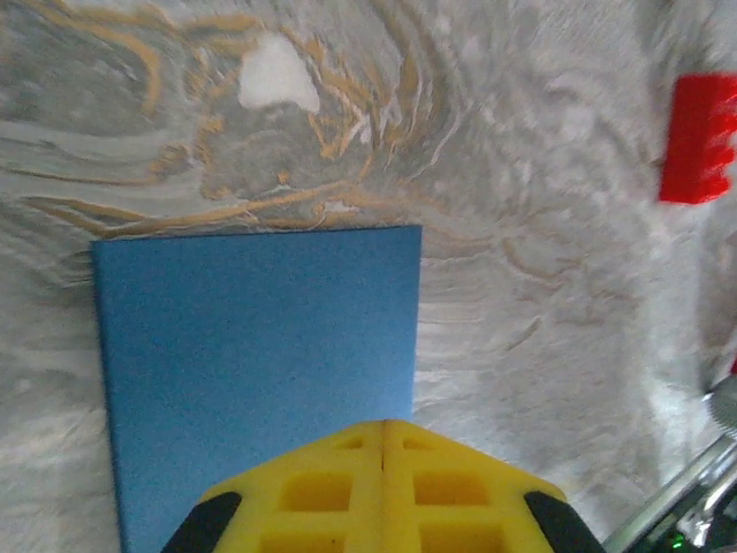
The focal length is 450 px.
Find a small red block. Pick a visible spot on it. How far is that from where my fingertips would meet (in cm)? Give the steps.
Where the fingertips would meet: pixel (380, 447), depth ≈ 9.3 cm
Small red block: pixel (699, 154), depth ≈ 22.4 cm
Forward = object depth − fingertip depth = 22.4 − 9.3 = 13.1 cm
Right of the fingertips ≈ 16.2 cm
Down from the fingertips ≈ -9.6 cm
Distance = √(forward² + right² + down²) = √(13.1² + 16.2² + (-9.6)²) = 22.9 cm
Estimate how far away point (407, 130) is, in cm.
13.7
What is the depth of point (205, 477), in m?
0.12
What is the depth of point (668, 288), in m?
0.29
